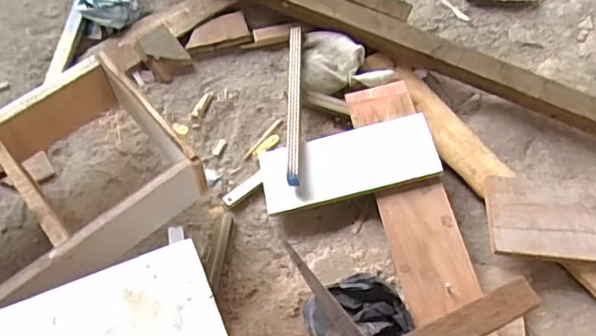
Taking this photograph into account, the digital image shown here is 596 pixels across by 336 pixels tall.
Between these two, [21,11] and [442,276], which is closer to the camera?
[442,276]

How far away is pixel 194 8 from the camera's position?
1.01m

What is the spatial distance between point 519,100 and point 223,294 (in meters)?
0.56

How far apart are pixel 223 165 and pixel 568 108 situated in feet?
1.82

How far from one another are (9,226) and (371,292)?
0.54m

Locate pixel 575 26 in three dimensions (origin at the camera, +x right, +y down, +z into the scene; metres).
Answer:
(0.512, -0.261, 1.038)

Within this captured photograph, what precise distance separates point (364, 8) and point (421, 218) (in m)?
0.38

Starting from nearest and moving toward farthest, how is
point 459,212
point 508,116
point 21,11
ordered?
point 459,212, point 508,116, point 21,11

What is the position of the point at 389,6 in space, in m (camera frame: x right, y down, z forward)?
(0.156, -0.274, 0.956)

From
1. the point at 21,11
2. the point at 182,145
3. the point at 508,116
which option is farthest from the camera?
the point at 21,11

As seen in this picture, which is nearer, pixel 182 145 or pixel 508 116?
pixel 182 145

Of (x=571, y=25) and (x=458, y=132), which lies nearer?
(x=458, y=132)

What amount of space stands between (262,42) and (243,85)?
0.316 feet

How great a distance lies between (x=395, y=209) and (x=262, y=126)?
26.5cm

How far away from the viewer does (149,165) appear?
2.938ft

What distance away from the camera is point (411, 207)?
822mm

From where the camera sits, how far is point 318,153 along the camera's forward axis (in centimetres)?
88.6

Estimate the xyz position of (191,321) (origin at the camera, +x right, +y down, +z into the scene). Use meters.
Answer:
(-0.099, 0.142, 0.523)

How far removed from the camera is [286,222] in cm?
85.9

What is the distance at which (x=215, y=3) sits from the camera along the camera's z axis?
102.3 cm

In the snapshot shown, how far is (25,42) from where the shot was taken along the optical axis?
100.0cm

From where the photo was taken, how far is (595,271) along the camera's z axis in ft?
2.61

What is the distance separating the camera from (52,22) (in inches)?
40.34
